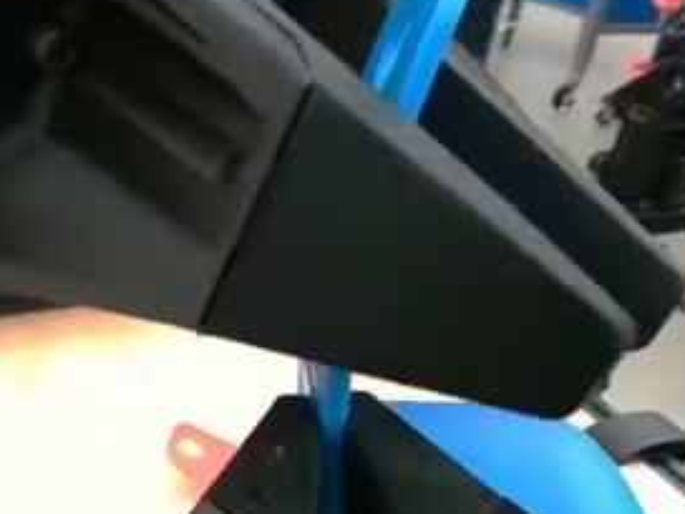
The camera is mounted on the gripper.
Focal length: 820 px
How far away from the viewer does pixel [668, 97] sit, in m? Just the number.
0.63

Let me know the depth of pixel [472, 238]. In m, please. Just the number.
0.08

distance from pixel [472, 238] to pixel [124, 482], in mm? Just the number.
298

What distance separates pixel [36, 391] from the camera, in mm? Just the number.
386

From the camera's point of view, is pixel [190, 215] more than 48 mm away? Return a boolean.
True

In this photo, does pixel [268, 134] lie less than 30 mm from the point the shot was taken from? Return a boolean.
False

